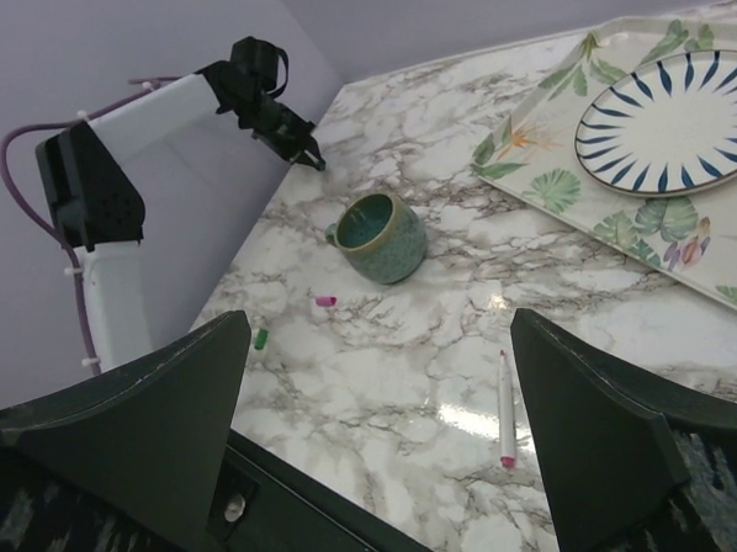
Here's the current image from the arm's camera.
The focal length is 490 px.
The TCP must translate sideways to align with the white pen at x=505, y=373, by 11.3 centimeters to the right.
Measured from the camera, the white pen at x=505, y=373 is 47.2 centimeters away.
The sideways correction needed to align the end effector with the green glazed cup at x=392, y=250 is 0.2 centimeters to the right.
